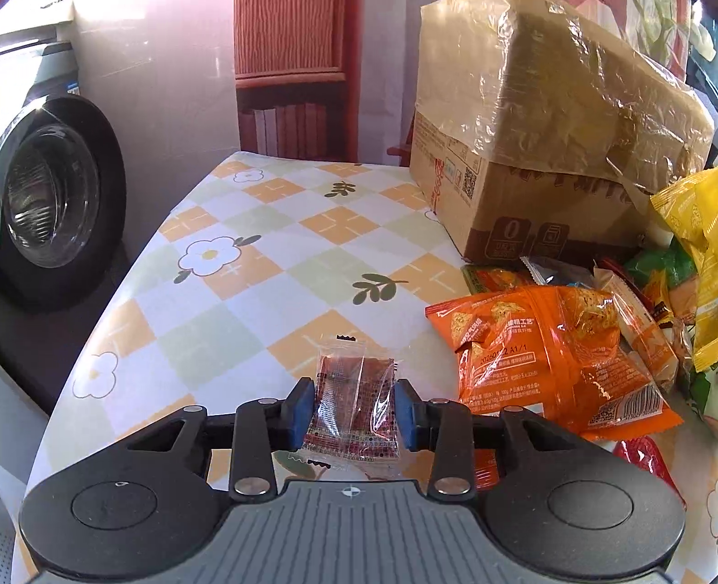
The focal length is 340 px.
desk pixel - (277, 253)
